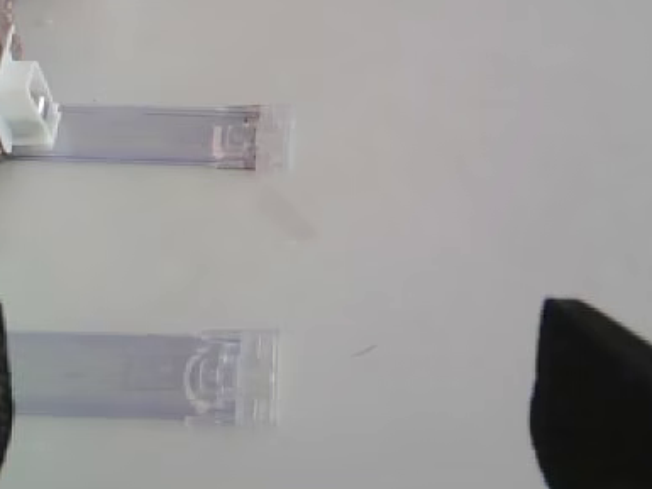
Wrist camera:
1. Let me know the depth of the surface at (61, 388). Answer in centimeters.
33.7cm.
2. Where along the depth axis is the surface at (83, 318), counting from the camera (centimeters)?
35.3cm.
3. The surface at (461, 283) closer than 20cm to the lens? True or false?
False.
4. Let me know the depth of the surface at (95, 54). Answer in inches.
17.2in.
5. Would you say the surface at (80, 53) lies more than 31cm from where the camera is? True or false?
True.
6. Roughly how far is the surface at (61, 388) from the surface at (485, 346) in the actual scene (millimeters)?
175mm.
